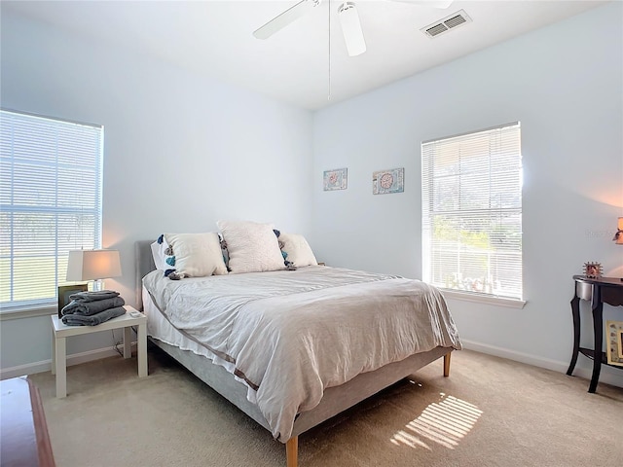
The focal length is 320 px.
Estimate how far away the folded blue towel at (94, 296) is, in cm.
235.7
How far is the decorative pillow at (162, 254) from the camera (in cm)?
293.4
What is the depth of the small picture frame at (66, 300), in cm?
249.2
